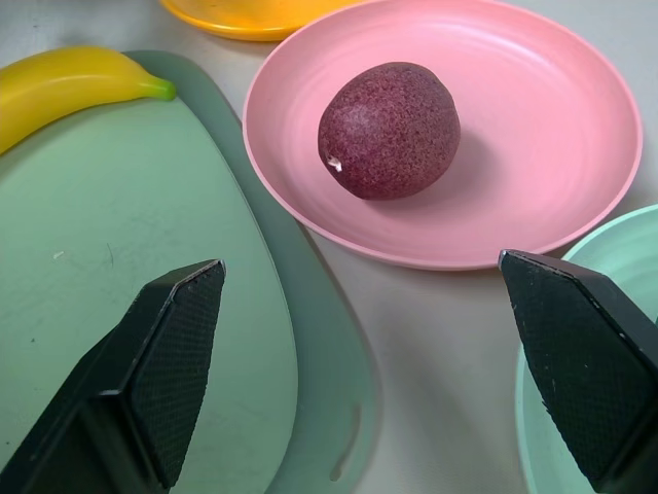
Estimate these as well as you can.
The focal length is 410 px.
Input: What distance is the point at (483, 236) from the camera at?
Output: Roughly 6.9 inches.
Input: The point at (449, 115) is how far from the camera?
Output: It's roughly 7.0 inches from the lens.
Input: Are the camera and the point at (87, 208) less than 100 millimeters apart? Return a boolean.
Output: False
